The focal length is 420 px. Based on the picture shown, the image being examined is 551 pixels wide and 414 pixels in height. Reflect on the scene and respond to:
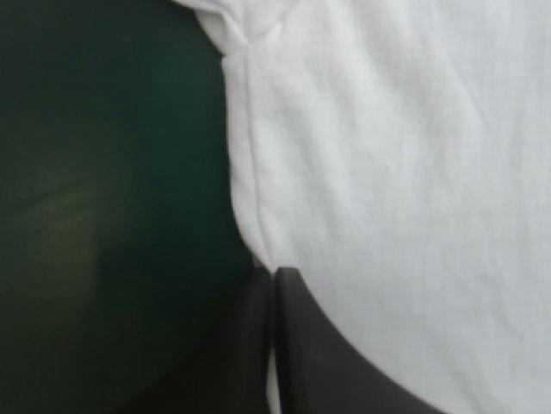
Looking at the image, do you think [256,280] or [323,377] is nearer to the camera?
[323,377]

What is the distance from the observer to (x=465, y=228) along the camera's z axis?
12.4 cm

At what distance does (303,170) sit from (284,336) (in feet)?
0.155

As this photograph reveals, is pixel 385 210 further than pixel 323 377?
Yes

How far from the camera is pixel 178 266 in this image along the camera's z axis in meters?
0.120

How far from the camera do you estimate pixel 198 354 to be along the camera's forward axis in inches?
2.97

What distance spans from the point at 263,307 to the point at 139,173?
5.0 cm

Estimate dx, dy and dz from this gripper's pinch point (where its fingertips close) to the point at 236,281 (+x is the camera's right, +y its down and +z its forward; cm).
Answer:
(-1.2, -0.4, 0.1)

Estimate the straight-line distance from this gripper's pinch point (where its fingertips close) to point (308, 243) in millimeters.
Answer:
17

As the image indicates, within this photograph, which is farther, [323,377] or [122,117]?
[122,117]

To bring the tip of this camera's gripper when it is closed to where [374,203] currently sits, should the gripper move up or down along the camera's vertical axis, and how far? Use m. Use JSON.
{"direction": "up", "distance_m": 0.026}

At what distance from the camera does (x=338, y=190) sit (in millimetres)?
120

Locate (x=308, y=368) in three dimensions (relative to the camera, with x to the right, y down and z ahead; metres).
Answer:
(0.006, 0.030, 0.071)

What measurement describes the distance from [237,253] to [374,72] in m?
0.062

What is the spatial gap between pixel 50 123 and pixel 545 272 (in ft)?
0.471

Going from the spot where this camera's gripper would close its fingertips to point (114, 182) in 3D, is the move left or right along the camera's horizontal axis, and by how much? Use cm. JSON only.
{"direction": "left", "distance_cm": 4.4}

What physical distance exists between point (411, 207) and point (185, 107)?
0.069 m

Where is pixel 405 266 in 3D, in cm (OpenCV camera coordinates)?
(3.9, 2.4, 12.5)

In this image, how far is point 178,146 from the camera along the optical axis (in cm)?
11.4

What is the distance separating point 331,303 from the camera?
4.95 inches

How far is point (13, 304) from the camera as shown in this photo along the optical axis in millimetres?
119

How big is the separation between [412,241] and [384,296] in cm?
1.8

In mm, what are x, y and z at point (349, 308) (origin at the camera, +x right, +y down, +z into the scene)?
(23, 36, 126)

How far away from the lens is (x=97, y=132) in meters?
0.112

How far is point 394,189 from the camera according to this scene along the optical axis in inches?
4.76
